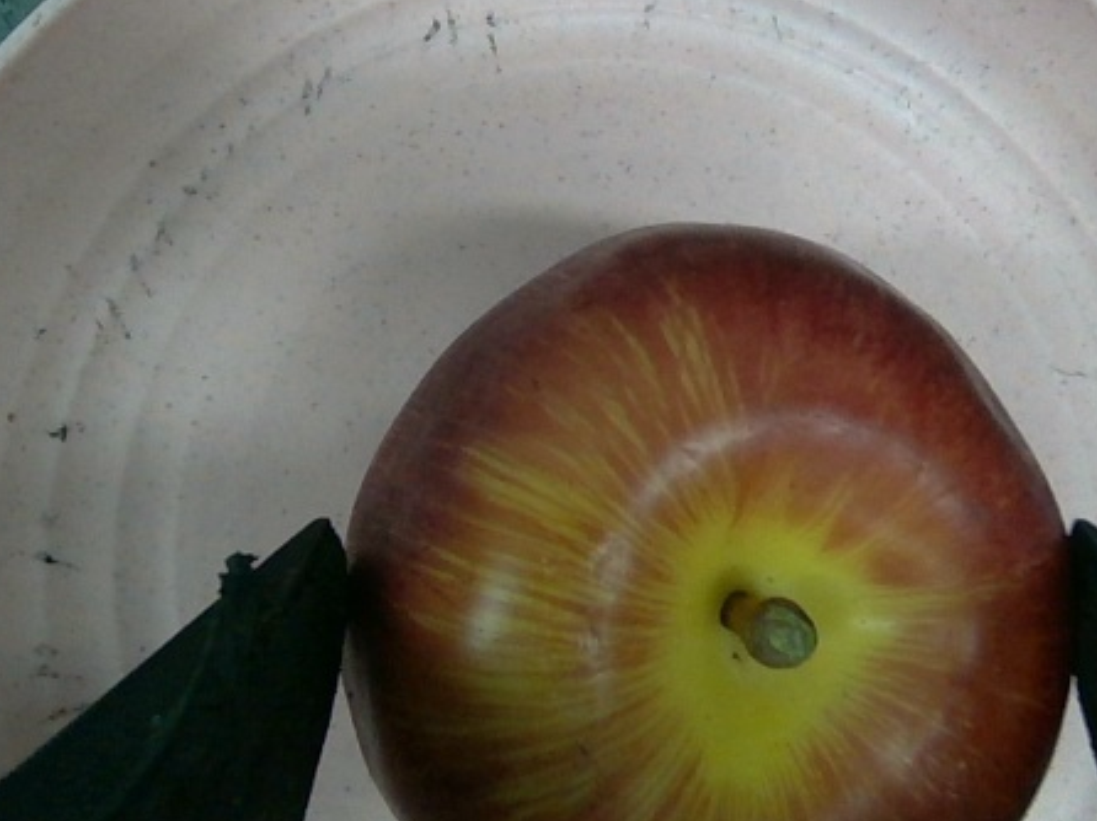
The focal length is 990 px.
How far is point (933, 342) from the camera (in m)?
0.095
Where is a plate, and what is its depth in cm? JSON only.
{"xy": [446, 45], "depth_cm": 15.4}
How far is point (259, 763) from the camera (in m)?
0.079
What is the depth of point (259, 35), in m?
0.142
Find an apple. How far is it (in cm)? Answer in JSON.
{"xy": [709, 635], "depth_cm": 8.6}
